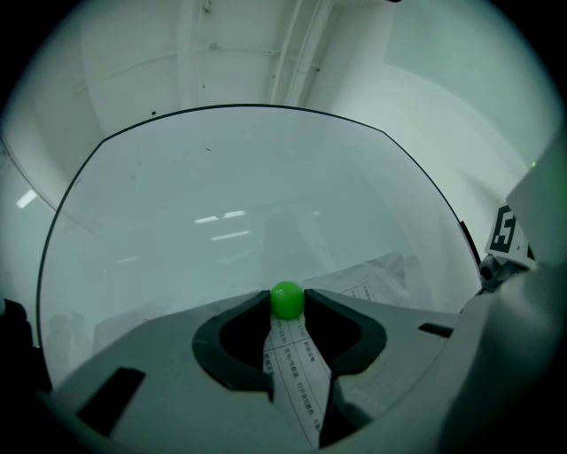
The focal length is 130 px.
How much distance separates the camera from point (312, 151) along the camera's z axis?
23.2 cm

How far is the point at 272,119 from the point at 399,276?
0.41 m

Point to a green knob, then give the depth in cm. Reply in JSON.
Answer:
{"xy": [286, 299], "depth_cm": 10.0}

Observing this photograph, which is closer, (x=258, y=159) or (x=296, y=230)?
(x=296, y=230)

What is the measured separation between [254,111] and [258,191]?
1.062ft

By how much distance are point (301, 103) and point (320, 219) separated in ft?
9.13

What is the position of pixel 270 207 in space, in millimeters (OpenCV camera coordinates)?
(-16, -21, 150)

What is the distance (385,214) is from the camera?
18.4cm

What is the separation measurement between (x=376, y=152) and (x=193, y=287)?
1.641 feet

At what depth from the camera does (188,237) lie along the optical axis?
0.381 feet

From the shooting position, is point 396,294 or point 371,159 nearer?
point 396,294

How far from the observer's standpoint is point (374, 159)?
0.28 metres

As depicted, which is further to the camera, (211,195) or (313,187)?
(313,187)

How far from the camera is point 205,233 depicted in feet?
0.40

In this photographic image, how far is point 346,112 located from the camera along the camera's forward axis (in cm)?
121.7

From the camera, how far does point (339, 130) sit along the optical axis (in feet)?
1.10

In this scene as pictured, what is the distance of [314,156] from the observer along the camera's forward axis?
0.22m

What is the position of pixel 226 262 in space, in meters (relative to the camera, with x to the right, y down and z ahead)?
(-0.052, 0.033, 0.112)
